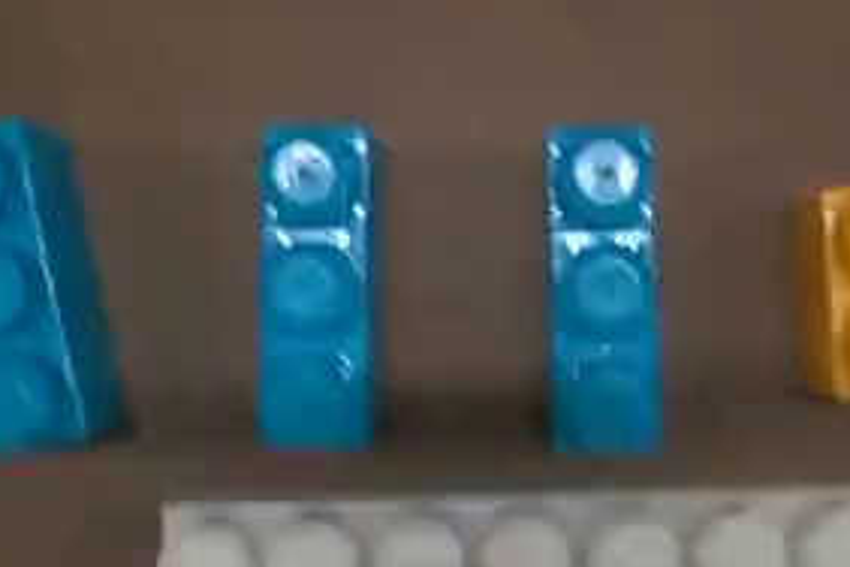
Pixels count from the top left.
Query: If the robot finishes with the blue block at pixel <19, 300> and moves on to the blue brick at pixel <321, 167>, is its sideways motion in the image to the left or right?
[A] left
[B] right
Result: B
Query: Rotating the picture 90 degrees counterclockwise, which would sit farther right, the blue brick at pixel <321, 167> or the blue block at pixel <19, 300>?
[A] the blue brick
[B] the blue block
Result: B
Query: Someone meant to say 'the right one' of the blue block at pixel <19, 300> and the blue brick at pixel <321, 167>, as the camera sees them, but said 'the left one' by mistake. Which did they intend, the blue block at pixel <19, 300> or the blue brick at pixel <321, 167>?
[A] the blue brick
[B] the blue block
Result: A
